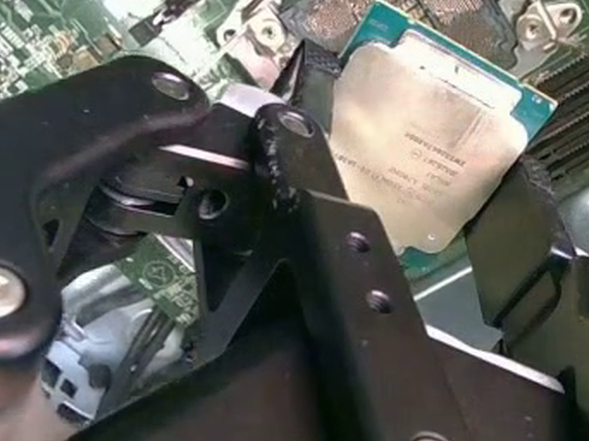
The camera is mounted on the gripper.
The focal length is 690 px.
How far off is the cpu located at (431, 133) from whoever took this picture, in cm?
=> 14.0 cm.
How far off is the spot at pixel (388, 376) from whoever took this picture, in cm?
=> 7.2 cm.
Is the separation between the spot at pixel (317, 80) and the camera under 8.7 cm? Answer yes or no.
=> No.
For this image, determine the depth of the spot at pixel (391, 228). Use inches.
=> 6.0 in.
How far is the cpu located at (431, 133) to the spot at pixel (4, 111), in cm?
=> 8.3 cm.
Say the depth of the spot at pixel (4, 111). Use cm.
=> 8.9 cm.
